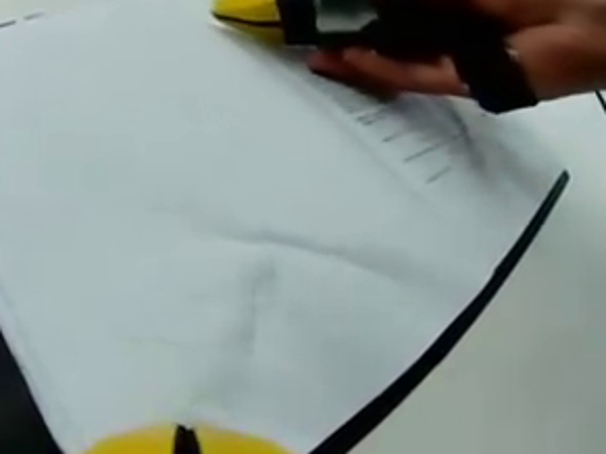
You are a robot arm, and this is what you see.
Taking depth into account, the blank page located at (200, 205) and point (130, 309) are 54 mm apart.
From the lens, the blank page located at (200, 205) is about 172 mm away.
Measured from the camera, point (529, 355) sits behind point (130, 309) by 52 mm.
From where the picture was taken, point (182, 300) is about 143 mm away.
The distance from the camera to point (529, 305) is 208 mm.
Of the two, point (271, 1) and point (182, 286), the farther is point (271, 1).
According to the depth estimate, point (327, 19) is 226 mm from the camera.
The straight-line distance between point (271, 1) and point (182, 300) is 176 mm.
